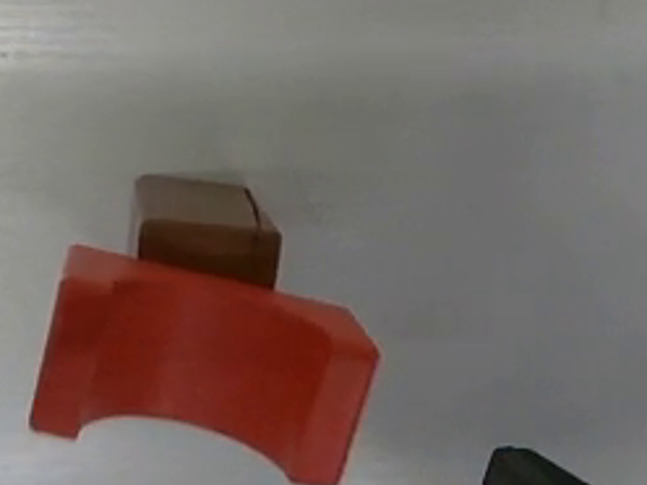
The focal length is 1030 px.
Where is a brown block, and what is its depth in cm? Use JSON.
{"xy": [199, 225], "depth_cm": 21.0}
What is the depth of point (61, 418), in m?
0.187
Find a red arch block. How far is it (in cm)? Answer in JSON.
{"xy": [270, 368], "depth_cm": 20.0}
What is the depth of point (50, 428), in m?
0.187
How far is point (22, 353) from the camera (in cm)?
27.2
